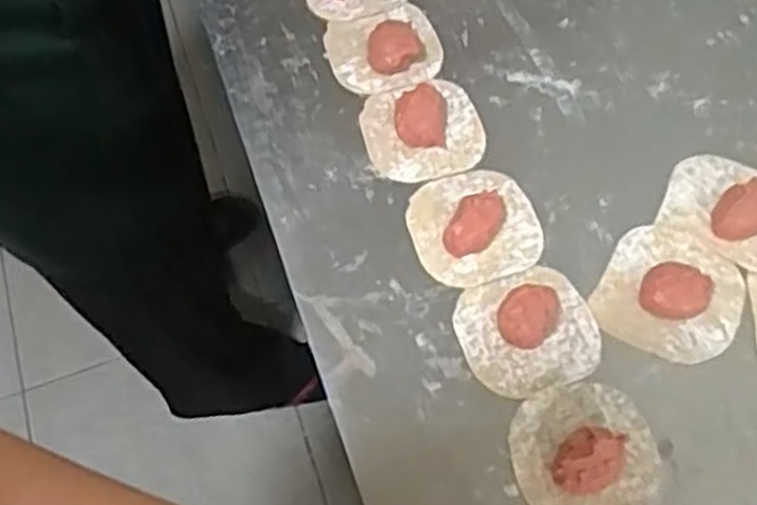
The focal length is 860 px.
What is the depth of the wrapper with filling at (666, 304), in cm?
50.7
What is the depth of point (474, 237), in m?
0.526
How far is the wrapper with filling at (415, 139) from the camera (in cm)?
57.3
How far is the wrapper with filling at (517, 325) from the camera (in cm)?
50.0
